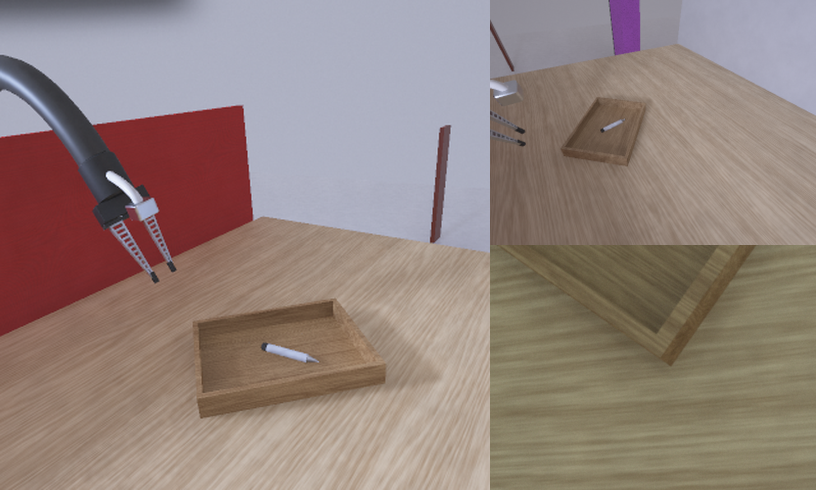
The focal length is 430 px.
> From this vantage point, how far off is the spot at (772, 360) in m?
0.210 metres.
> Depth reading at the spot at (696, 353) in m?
0.218 metres.
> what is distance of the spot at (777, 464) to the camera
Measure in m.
0.204 metres.
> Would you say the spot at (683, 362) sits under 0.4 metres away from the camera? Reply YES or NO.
YES.
